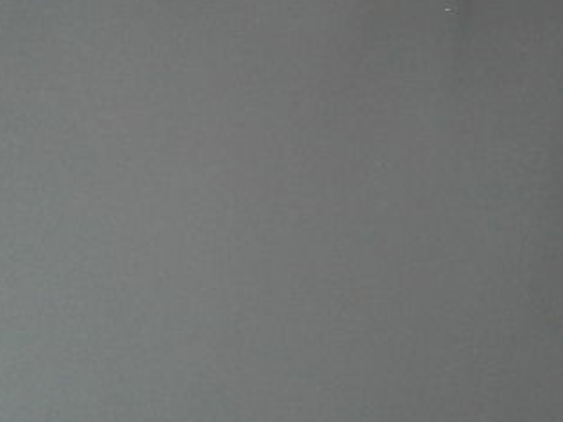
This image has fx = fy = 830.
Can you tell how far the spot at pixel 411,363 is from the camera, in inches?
15
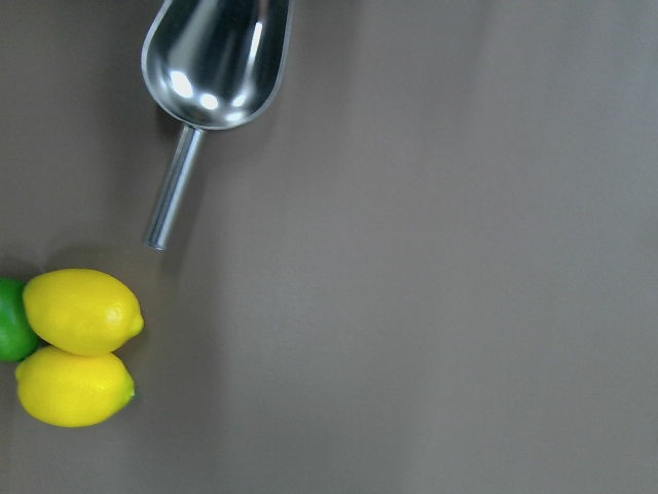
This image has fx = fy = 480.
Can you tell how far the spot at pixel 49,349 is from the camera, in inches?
15
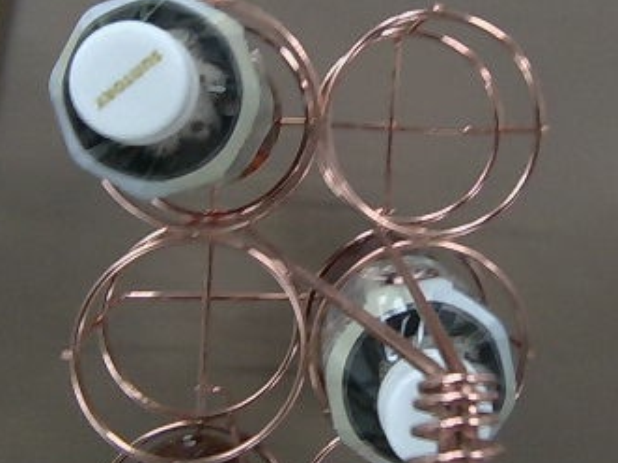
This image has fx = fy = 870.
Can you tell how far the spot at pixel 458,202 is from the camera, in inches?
21
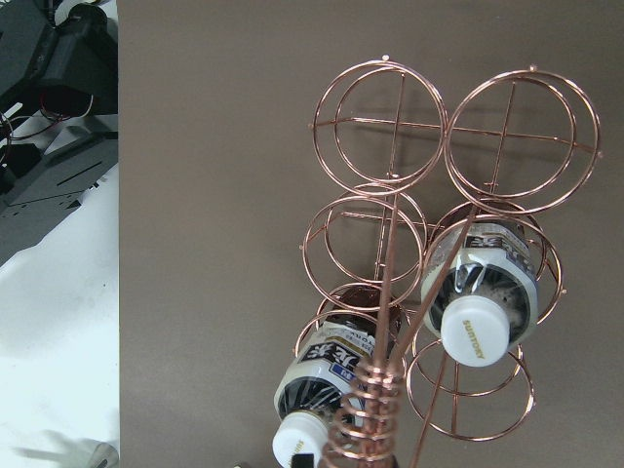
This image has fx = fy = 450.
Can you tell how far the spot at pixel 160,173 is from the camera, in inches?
18
